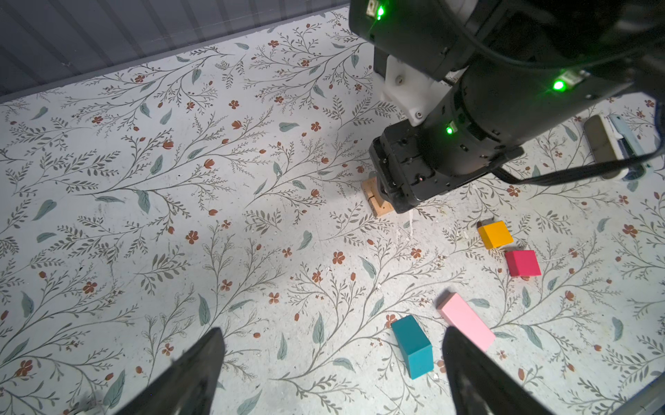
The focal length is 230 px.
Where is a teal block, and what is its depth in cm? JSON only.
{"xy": [412, 347], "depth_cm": 25.5}
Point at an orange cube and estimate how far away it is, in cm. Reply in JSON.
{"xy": [494, 234], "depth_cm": 31.1}
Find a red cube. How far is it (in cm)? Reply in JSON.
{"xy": [522, 263], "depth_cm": 30.0}
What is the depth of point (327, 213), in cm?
33.0
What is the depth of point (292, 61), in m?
0.425
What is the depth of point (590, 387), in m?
0.268
